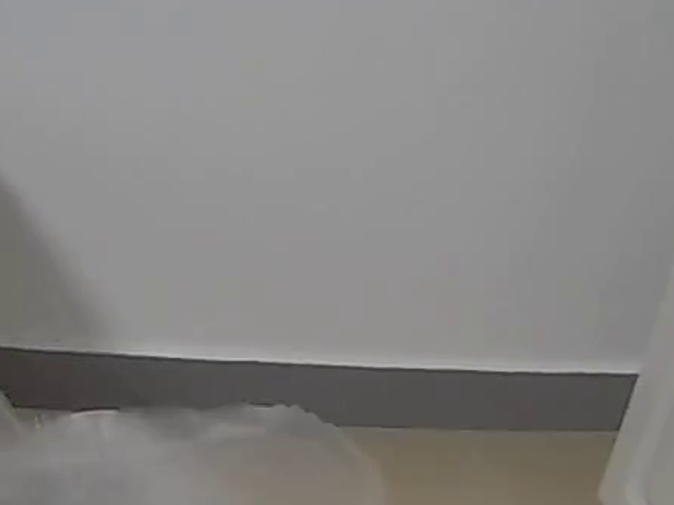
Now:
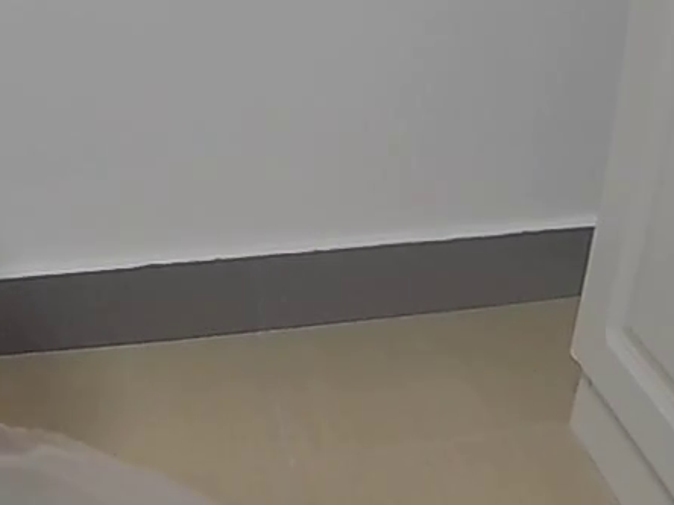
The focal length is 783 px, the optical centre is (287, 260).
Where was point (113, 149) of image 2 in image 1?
[237, 263]
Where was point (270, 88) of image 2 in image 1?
[377, 230]
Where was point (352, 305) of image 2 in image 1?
[423, 414]
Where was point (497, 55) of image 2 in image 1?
[576, 222]
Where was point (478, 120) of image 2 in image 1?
[553, 274]
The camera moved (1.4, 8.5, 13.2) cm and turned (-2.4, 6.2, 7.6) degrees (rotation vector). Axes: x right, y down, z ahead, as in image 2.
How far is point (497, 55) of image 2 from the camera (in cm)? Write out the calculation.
Match in image 1: (576, 222)
Lens distortion: too large to triangulate
Estimated depth: about 73.7 cm
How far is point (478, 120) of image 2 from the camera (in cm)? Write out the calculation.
Match in image 1: (553, 274)
Lens distortion: too large to triangulate
Estimated depth: about 76.6 cm
